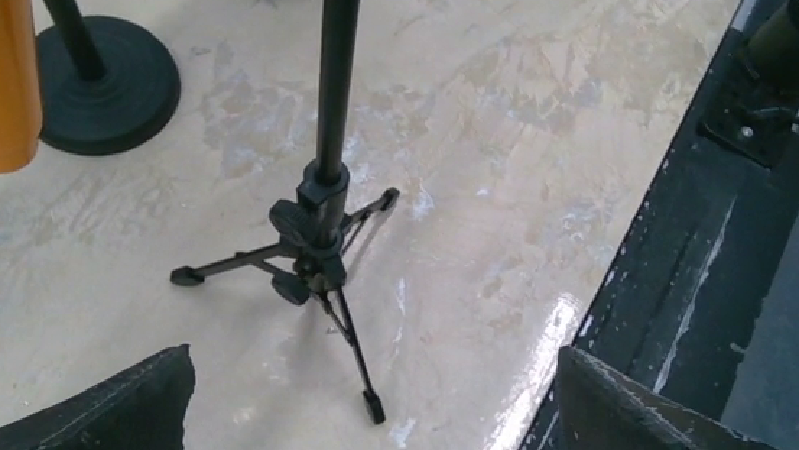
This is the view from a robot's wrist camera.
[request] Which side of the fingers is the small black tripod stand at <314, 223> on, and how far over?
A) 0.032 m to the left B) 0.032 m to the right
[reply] A
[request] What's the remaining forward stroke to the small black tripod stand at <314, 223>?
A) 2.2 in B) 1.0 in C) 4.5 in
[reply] C
